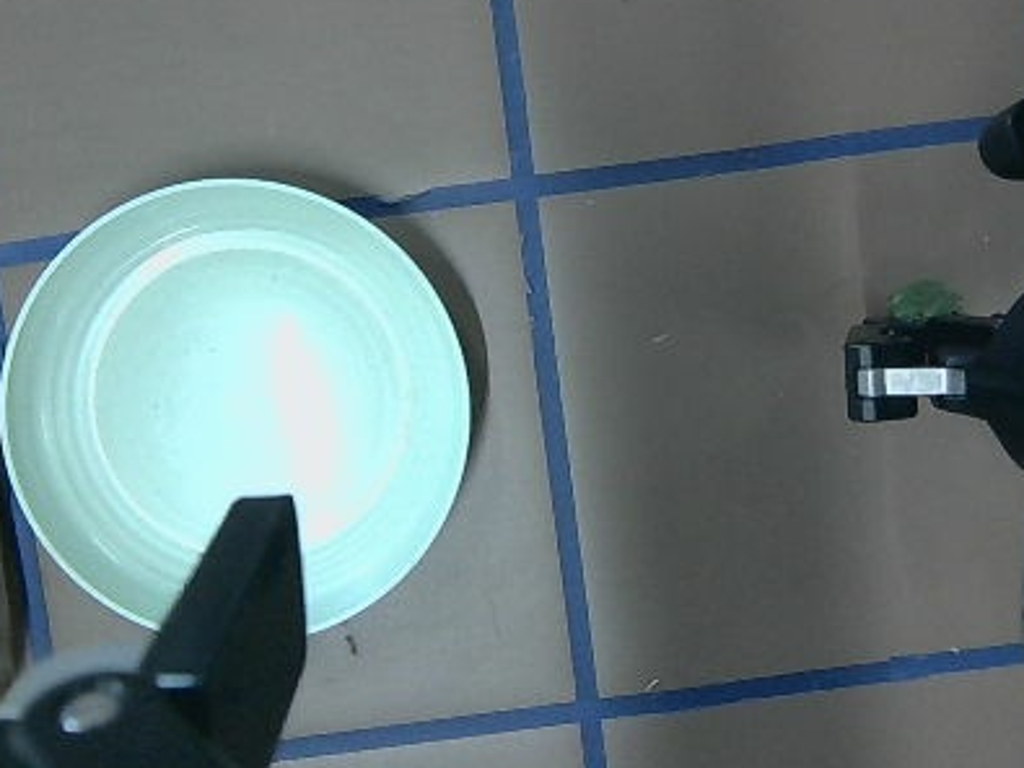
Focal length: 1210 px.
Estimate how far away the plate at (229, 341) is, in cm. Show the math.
Physical size ≈ 19.3 cm
Edges: (0, 400), (467, 407)
Apparent size = √((467 - 0)² + (407 - 400)²) = 467 px
Depth = focal length × physical size / apparent size = 1210 × 19.3 / 467 = 50.0 cm
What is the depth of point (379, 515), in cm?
52.1
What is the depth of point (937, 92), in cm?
52.3
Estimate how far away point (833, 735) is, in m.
0.545
